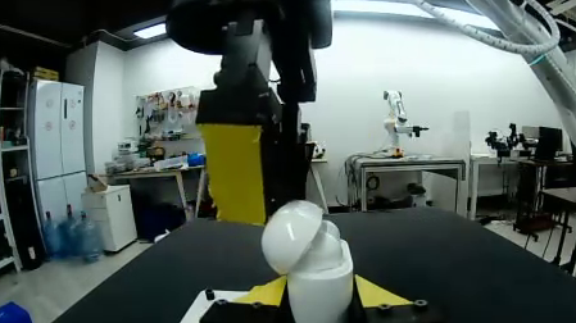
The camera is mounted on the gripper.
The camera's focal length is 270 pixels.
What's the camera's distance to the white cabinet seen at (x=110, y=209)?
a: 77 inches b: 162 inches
a: 77 inches

